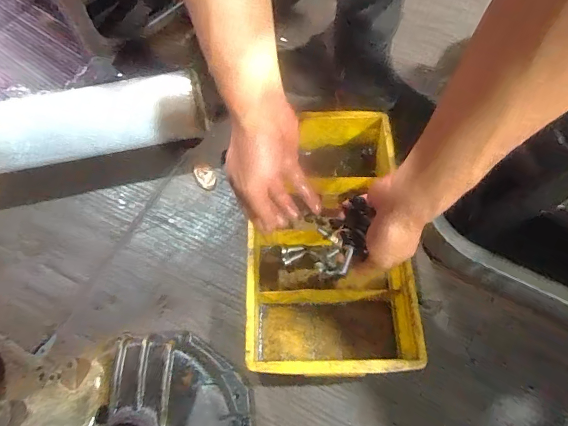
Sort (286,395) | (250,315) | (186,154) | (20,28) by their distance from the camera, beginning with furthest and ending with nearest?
1. (20,28)
2. (186,154)
3. (286,395)
4. (250,315)

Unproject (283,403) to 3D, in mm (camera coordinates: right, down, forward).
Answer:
(-1, 244, 500)

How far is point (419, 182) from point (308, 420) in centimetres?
33.9

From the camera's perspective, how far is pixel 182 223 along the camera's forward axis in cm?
60.4

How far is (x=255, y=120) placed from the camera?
346mm

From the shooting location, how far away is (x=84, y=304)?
1.834 feet

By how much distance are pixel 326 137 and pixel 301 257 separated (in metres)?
0.190

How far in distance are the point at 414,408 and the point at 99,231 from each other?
514mm

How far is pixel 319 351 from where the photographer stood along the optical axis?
51.0cm

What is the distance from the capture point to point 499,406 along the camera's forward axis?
0.501 metres

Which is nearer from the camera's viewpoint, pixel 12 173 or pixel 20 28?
pixel 12 173

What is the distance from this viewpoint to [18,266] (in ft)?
1.908

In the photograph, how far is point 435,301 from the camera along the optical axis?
54.8cm

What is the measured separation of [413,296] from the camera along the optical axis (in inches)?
18.13

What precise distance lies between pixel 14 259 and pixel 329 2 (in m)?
0.745

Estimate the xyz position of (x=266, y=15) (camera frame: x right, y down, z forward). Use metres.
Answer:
(-0.014, -0.162, 0.319)

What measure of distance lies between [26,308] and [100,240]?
13.5cm

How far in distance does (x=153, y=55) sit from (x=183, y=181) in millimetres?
282

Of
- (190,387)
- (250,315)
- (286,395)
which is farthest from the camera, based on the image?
(286,395)

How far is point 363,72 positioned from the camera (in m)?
0.617

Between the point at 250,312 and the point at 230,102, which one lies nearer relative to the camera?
the point at 230,102

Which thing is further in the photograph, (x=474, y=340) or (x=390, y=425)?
(x=474, y=340)

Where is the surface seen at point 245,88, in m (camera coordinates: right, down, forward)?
(-0.032, -0.105, 0.330)
